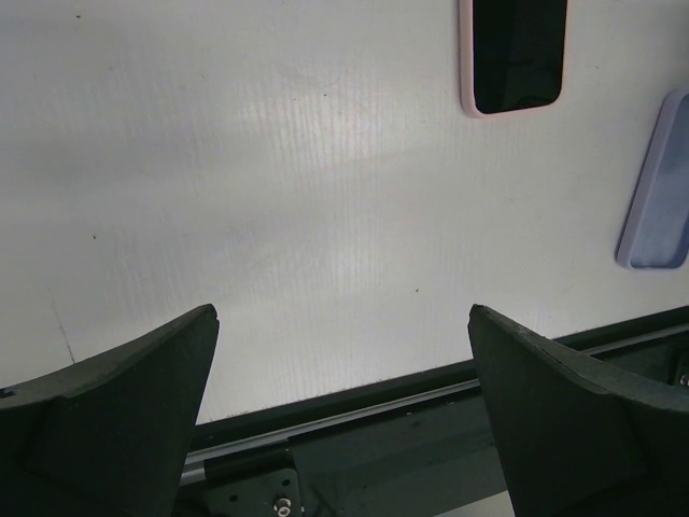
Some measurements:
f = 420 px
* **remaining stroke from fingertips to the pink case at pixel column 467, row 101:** 170 mm.
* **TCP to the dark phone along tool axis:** 197 mm.
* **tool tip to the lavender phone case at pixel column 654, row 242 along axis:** 175 mm.
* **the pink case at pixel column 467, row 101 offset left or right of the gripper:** Right 79 mm.
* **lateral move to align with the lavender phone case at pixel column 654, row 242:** Right 280 mm.
